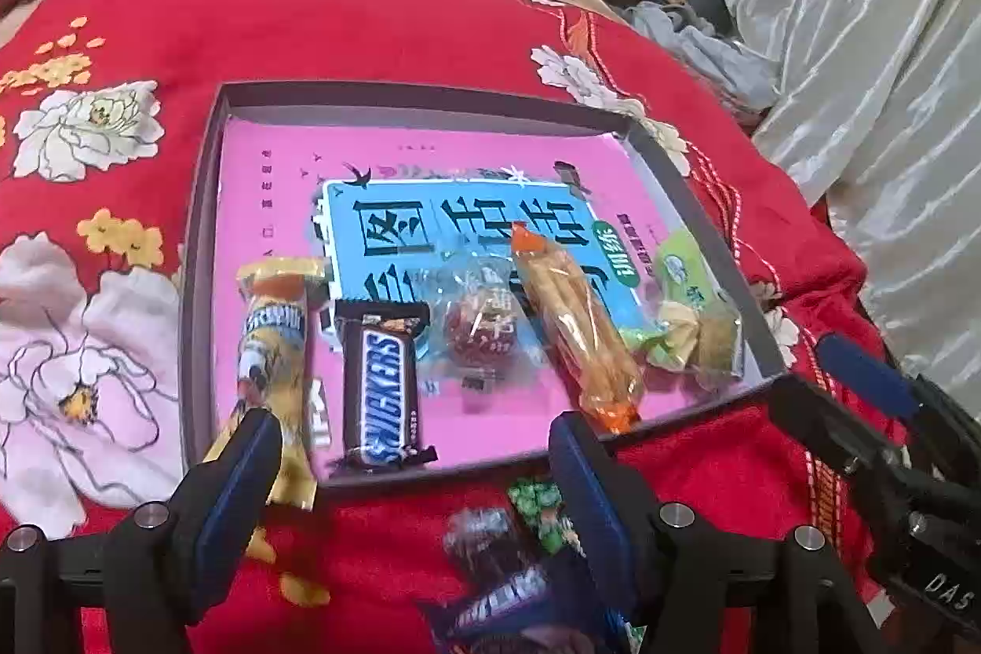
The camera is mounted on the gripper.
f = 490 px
(1) To slide the yellow wafer bar at pixel 271,343 away from the green packet at pixel 692,297, which way do I push it, right or left, from the camera's view?
Solution: left
(2) If the camera panned left, would the yellow wafer bar at pixel 271,343's distance from the centre of the view grow?
Solution: no
(3) To give the blue chocolate packet at pixel 532,633 more sideways clearance from the pink book at pixel 271,178, which way should the blue chocolate packet at pixel 532,633 be slid in the image, left or right?
Solution: right
(4) To remove the green packet at pixel 692,297 from the shot by discarding one half, right or left, which half goes?
Solution: right
